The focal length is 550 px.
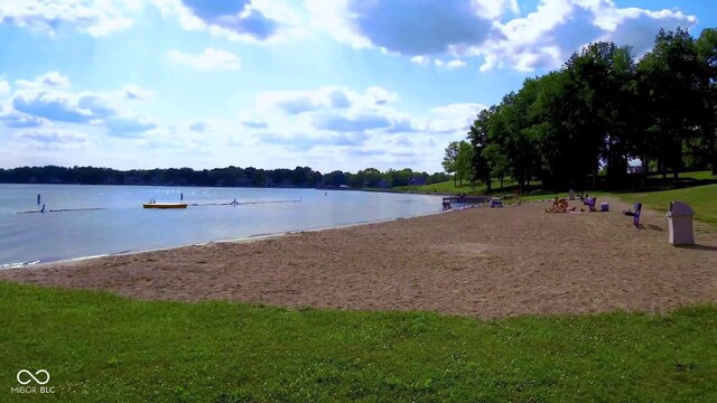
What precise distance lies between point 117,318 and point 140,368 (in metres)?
2.48

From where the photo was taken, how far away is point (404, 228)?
2952 cm

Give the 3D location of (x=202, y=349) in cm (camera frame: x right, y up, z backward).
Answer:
(-186, -177, -660)

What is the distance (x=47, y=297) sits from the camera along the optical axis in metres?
9.74

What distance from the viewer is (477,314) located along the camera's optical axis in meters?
8.62

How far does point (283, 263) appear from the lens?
1586 cm

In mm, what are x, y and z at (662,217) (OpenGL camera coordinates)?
(15042, -803, -27406)

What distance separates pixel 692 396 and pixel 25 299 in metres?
9.86

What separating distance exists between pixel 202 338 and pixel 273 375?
163 centimetres

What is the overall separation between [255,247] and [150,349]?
47.5ft

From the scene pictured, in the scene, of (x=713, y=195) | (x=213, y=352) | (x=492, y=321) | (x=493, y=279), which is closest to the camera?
(x=213, y=352)

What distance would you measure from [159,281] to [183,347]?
6.53m

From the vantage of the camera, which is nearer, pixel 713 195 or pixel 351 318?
pixel 351 318

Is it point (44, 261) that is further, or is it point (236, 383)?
point (44, 261)

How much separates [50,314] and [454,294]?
6.72 metres

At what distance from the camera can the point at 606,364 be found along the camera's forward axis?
612 cm

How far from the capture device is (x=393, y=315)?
8.44m

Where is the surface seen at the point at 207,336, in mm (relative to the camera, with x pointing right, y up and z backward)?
(-1958, -1755, -7203)

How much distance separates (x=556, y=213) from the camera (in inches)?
1390

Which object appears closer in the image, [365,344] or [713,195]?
[365,344]

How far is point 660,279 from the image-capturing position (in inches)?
441

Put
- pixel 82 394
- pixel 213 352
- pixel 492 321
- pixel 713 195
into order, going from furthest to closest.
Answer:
pixel 713 195 > pixel 492 321 > pixel 213 352 > pixel 82 394

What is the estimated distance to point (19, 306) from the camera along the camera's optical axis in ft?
29.0
